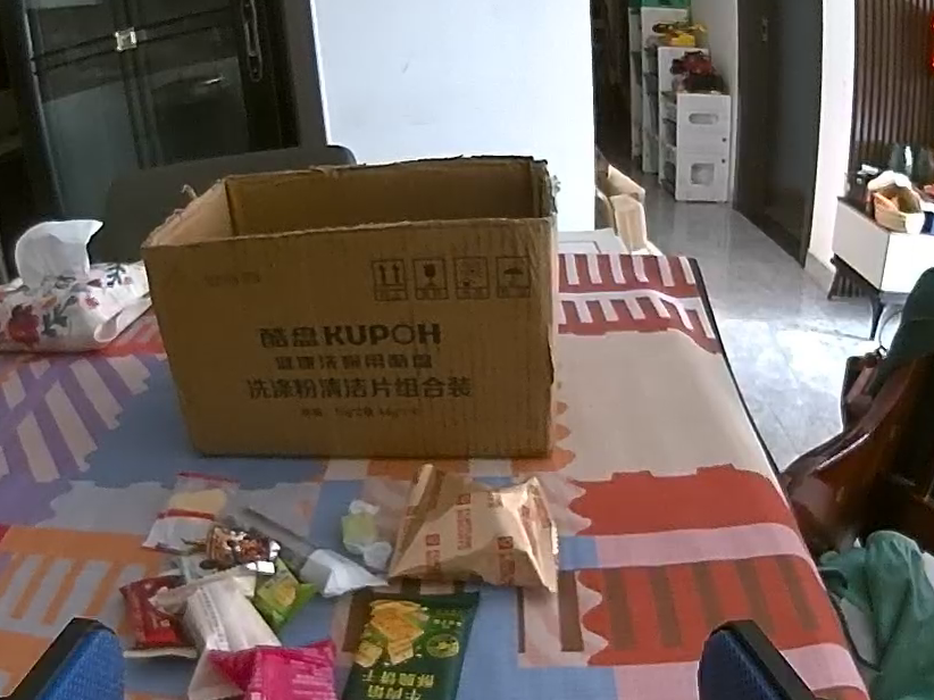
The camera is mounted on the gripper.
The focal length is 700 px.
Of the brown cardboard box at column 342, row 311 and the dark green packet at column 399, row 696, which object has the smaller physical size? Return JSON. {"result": "dark green packet"}
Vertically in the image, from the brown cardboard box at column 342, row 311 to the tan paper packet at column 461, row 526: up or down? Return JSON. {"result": "down"}
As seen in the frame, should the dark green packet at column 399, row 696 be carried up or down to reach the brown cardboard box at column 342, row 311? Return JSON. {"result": "up"}
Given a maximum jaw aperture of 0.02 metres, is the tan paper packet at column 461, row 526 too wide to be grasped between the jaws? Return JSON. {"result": true}
